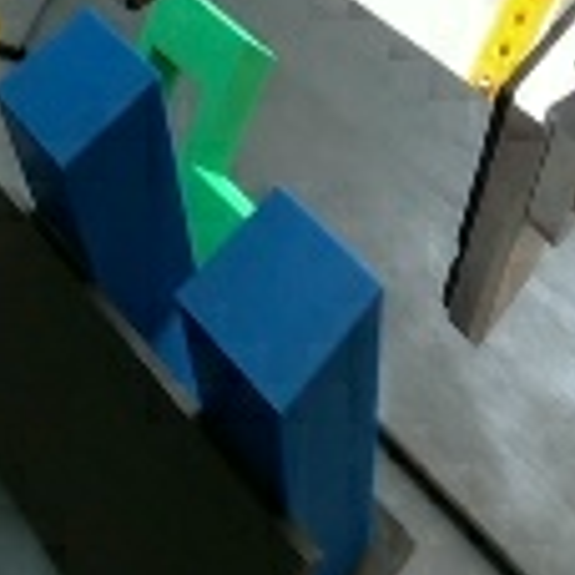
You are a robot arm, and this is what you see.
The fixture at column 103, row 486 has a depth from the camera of 19.2 centimeters.
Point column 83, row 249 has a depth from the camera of 19.8 centimeters.
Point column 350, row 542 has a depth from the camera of 21.6 centimeters.
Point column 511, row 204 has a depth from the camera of 10.9 centimeters.
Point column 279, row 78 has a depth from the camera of 53.2 centimeters.
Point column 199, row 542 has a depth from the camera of 17.8 centimeters.
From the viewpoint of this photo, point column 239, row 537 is 17.3 centimeters away.
